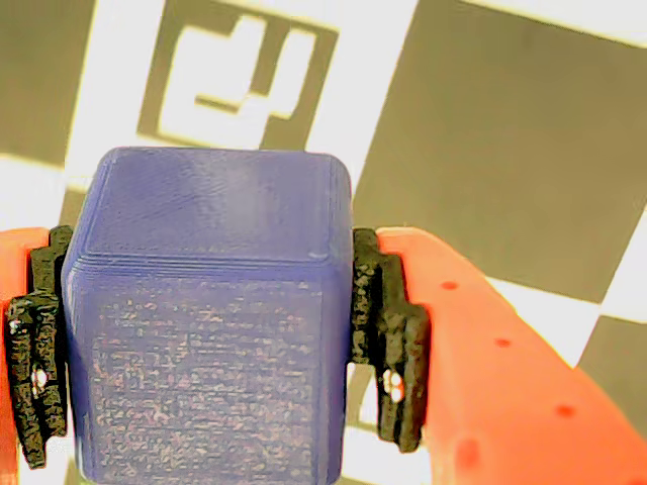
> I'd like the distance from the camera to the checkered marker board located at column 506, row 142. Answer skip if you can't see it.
Maybe 270mm.
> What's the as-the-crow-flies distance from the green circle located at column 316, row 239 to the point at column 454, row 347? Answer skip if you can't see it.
skip
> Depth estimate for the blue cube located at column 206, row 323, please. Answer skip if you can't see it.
Maybe 106mm.
